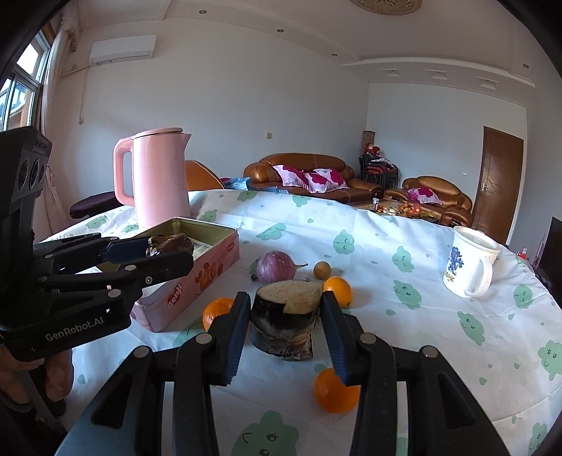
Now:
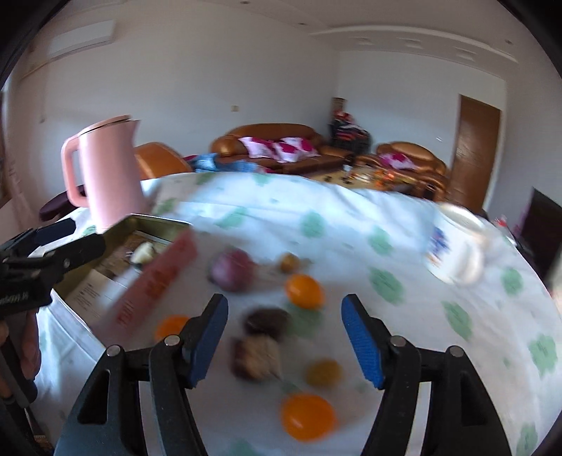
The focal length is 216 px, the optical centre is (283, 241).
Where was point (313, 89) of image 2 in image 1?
[344, 121]
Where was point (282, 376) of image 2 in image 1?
[314, 358]
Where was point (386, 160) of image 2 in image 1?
[413, 194]
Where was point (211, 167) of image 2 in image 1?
[247, 189]
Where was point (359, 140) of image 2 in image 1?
[387, 174]
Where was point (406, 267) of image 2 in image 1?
[425, 282]
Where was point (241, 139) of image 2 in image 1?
[275, 167]
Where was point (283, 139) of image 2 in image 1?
[315, 170]
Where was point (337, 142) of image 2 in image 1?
[366, 175]
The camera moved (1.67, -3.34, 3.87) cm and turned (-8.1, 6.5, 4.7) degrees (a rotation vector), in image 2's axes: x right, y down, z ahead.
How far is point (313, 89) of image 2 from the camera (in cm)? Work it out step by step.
Match in image 1: (344, 121)
Lens distortion: too large to triangulate
Depth by eye ≈ 326.8 cm
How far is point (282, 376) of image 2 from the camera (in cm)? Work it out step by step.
Match in image 1: (314, 358)
Lens distortion: too large to triangulate
Depth by eye ≈ 15.7 cm
